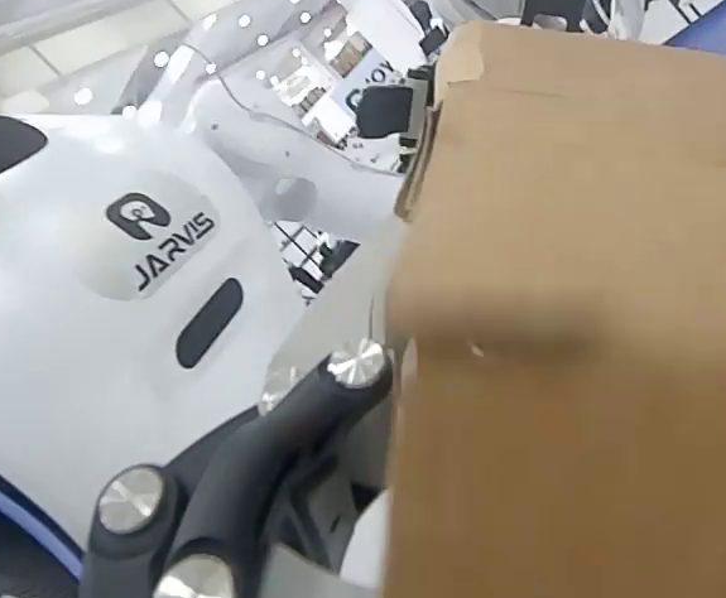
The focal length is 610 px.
Looking through the camera, the surface at x=154, y=177 is about 387mm away.
Measured from the camera, the surface at x=253, y=448 is 81mm away.
The camera is separated from the surface at x=121, y=159 by 384mm.
The surface at x=230, y=340 has a depth from the camera of 405mm.
The camera's distance to the surface at x=20, y=529 is greater than its distance to the surface at x=240, y=577 by 261mm.
